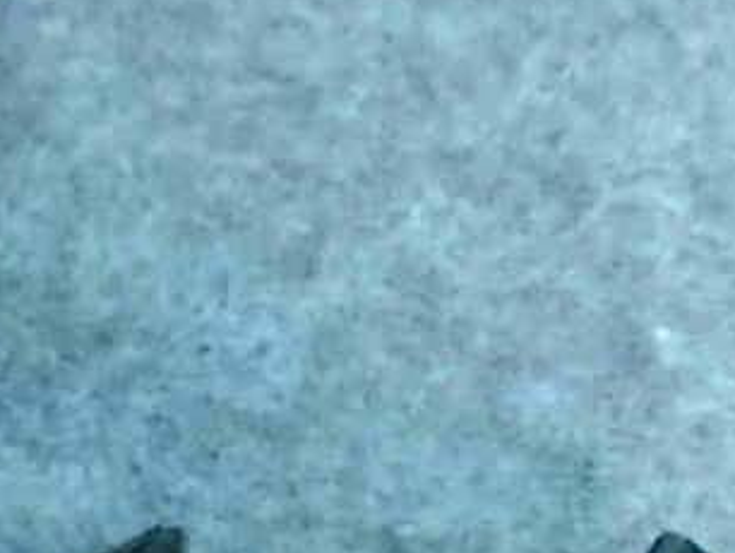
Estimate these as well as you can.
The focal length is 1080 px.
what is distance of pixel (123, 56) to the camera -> 121 mm
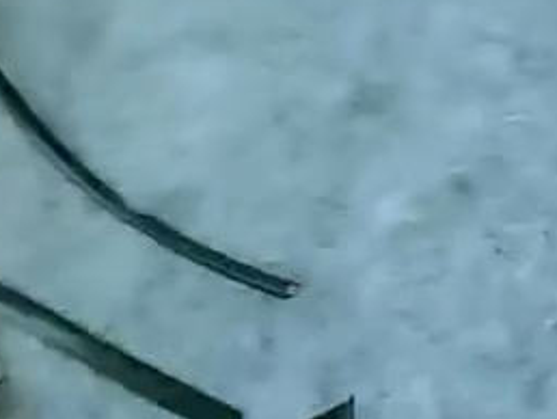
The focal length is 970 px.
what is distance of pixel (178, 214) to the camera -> 206 mm
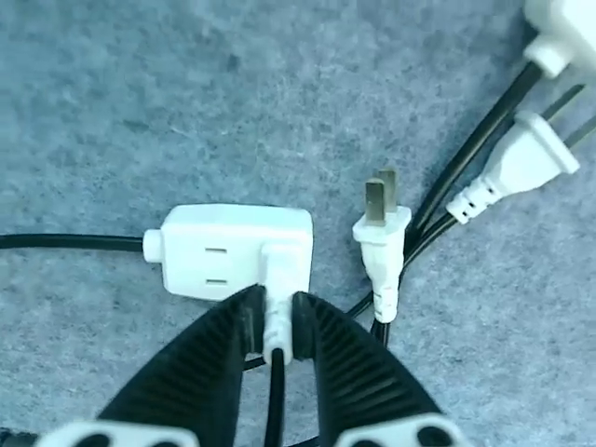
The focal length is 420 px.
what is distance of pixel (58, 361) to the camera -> 144 mm
